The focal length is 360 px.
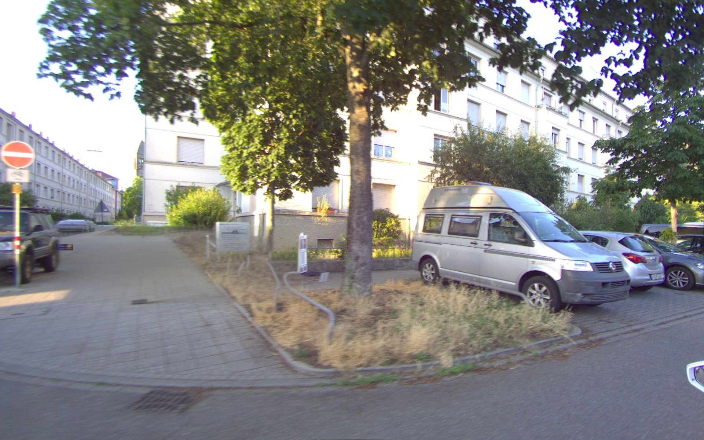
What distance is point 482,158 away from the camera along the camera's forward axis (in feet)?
52.5

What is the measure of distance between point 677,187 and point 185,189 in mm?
20292

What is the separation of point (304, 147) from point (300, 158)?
2.09m

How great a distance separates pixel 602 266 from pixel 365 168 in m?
4.52

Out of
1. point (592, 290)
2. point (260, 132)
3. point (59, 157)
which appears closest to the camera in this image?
point (592, 290)

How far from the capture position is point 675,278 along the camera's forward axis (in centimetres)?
974

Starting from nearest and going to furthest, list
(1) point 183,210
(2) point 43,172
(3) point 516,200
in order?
(3) point 516,200 < (1) point 183,210 < (2) point 43,172

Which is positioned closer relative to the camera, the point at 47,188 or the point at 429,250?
the point at 429,250

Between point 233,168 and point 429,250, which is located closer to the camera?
point 429,250

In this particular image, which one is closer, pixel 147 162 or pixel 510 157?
pixel 510 157

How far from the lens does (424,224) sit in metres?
9.48

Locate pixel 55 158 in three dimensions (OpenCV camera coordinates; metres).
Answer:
(-50.70, -10.38, 61.25)

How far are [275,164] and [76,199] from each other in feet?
279

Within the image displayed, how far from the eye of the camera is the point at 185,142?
2337cm

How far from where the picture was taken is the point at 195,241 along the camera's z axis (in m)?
7.33

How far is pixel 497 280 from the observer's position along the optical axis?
23.3ft

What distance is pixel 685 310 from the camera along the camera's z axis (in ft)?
22.8

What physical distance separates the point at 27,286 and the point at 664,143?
1833 cm

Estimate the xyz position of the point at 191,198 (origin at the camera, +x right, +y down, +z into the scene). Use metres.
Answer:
(-6.51, -0.94, 14.46)

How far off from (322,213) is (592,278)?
44.5ft

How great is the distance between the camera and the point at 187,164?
23.2 m

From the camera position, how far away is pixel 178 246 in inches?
282

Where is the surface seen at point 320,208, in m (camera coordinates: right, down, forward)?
(-1.74, -0.69, 18.28)
